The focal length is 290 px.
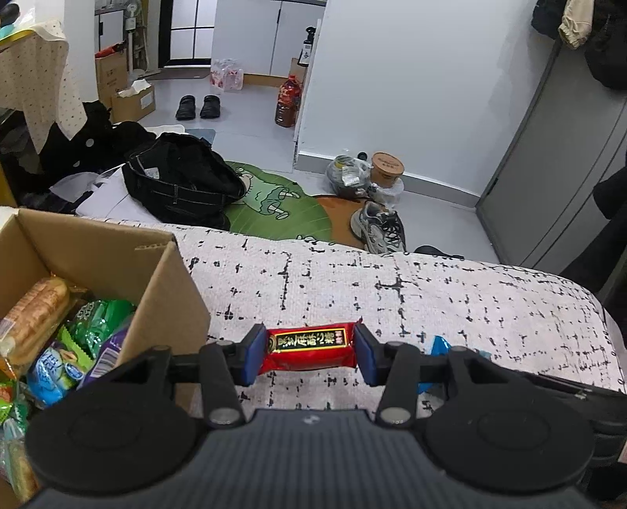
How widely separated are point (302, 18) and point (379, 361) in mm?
2318

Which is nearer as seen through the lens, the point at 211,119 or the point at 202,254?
the point at 202,254

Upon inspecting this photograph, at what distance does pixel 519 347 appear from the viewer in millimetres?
226

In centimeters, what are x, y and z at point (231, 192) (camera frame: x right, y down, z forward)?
(-26.2, -22.5, 92.3)

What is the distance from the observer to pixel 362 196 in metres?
1.09

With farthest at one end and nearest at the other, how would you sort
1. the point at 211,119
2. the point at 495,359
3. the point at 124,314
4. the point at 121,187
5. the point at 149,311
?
the point at 211,119
the point at 121,187
the point at 495,359
the point at 124,314
the point at 149,311

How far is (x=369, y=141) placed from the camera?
3.772ft

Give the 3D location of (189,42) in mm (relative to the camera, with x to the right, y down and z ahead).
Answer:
(-1165, -2113, 2047)

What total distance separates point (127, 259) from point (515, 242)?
131.4cm

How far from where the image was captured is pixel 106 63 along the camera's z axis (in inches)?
39.70

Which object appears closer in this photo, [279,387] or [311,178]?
[279,387]

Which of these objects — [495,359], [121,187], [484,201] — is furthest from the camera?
[484,201]

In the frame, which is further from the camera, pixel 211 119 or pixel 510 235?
pixel 211 119

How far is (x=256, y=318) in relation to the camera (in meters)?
0.22

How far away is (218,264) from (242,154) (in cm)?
113.7

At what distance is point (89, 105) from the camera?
2.624 feet

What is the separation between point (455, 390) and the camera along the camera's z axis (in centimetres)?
6.8

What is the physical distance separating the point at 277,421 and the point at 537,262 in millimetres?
1207

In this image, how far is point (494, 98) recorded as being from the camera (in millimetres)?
895

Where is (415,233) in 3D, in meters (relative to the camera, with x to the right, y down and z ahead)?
(0.415, -0.107, 1.095)

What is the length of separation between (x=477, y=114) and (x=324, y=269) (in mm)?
1180

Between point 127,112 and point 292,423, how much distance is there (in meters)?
1.79

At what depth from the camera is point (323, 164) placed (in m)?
1.20
